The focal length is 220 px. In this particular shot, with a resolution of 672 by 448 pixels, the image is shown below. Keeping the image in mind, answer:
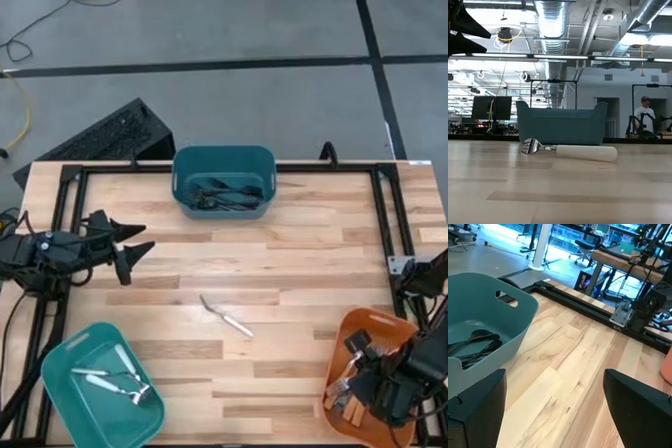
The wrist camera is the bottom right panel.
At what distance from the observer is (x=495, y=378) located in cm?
9.0

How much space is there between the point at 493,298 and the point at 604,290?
2.601 metres

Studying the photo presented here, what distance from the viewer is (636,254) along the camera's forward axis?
2.226 m

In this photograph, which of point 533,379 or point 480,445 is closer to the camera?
point 480,445

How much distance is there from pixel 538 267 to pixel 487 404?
3724mm

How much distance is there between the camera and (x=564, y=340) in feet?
1.860

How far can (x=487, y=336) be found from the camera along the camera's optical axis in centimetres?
46.2

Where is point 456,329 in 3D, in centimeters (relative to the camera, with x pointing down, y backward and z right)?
(-1.5, -45.4, -22.9)

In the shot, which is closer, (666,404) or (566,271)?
(666,404)

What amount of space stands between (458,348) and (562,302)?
42.5cm

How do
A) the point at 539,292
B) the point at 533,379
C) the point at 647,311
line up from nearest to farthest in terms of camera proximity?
the point at 533,379
the point at 647,311
the point at 539,292

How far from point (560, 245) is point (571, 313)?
409.8 cm

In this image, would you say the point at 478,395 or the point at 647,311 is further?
the point at 647,311

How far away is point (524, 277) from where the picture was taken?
10.246 feet

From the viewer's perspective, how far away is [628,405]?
3.38 inches

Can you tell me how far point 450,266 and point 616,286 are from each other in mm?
2311

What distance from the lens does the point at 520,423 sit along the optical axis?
32.7 centimetres

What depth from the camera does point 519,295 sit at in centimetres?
44.5

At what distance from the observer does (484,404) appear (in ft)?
0.228

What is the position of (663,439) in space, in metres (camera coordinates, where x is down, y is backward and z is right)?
(0.031, -0.067, 0.031)

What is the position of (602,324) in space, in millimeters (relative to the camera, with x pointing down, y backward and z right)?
(-36, -717, 132)

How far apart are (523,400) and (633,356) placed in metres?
0.358

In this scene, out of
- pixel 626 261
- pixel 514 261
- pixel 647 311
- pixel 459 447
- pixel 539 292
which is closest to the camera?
pixel 459 447
